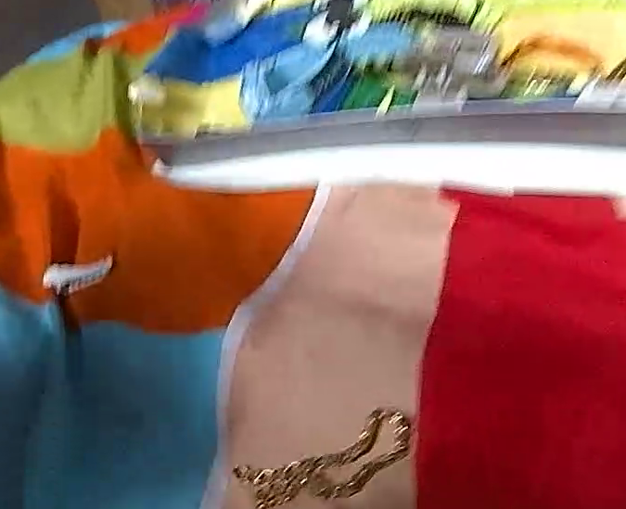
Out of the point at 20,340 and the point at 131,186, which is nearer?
the point at 20,340

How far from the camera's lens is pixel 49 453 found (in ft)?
0.700

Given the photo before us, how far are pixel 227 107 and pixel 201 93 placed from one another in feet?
0.104

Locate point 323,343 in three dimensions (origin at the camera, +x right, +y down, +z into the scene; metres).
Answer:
(0.004, 0.035, 0.221)

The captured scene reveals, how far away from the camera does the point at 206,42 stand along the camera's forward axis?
439 mm

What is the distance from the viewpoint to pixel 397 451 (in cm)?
17.6

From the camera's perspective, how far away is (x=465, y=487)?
0.528 feet

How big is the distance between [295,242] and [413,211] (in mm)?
65

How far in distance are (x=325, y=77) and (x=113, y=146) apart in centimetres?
18.0

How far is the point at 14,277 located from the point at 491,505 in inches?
11.76

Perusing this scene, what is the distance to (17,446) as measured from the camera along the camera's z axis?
218 mm

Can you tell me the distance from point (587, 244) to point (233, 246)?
181 mm

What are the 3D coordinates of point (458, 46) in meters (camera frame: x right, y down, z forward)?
(0.078, -0.117, 0.294)

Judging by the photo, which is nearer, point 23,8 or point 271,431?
point 271,431

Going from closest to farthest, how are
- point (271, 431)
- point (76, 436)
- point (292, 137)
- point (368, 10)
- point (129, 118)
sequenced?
point (271, 431) → point (76, 436) → point (292, 137) → point (368, 10) → point (129, 118)

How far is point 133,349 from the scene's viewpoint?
246 millimetres

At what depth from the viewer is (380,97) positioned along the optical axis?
0.348 meters

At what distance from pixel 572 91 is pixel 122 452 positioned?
10.25 inches

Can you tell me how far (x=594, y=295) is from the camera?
0.764 feet

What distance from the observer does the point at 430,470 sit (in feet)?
0.549

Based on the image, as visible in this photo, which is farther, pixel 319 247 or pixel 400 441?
pixel 319 247

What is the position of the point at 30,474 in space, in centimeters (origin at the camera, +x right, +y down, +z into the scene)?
(-12.1, 8.8, 20.6)

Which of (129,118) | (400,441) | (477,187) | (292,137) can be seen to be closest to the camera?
(400,441)
